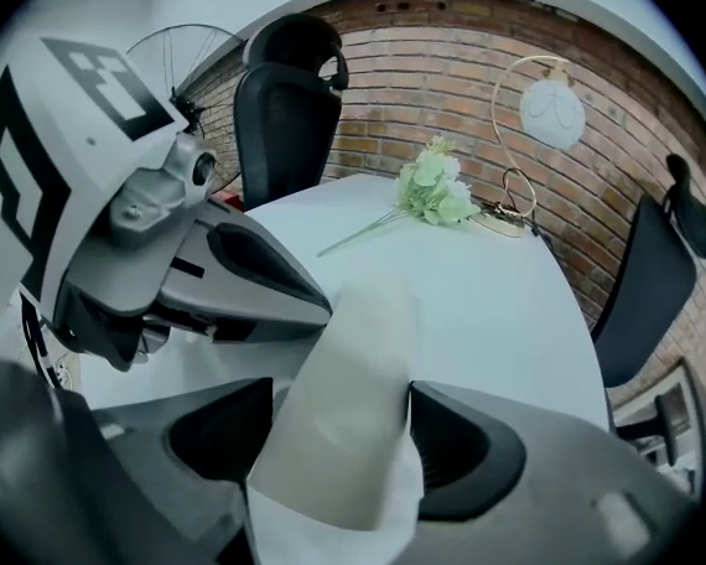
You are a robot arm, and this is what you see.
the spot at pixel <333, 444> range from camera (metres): 0.074
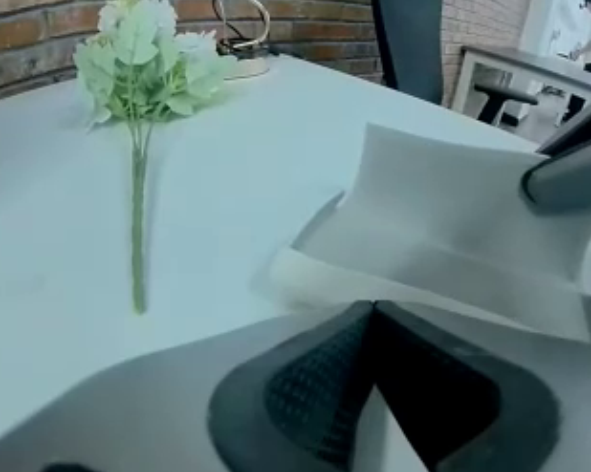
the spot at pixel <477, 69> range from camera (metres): 1.209
